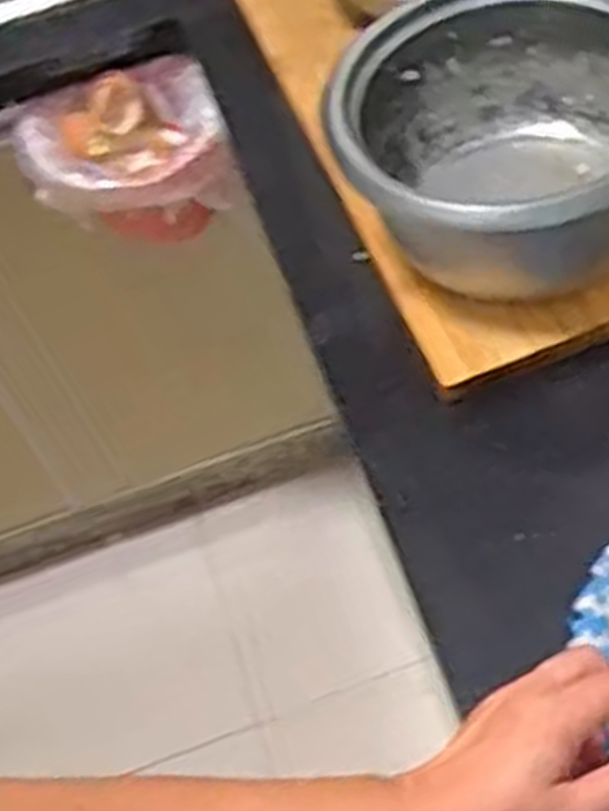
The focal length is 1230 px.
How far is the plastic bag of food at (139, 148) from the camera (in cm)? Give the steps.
Edge pixels: (33, 193), (226, 129)
Real span ≈ 18.4 cm
Span in the image = √((226 - 33)² + (193 - 129)²) = 203 px
Depth = focal length × real span / span in the image = 1230 × 18.4 / 203 = 111.5 cm
